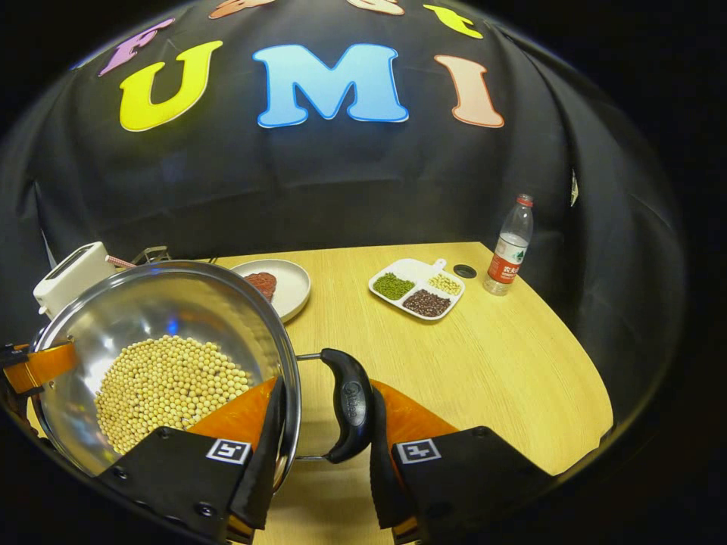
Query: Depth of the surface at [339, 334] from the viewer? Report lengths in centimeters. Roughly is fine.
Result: About 35 centimetres.
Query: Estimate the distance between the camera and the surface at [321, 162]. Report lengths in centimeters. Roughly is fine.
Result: About 50 centimetres.
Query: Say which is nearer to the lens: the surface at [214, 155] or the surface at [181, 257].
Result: The surface at [214, 155].
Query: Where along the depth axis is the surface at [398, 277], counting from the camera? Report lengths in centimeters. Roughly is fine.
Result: About 48 centimetres.
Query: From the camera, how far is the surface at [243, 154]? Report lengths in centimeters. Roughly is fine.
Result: About 45 centimetres.
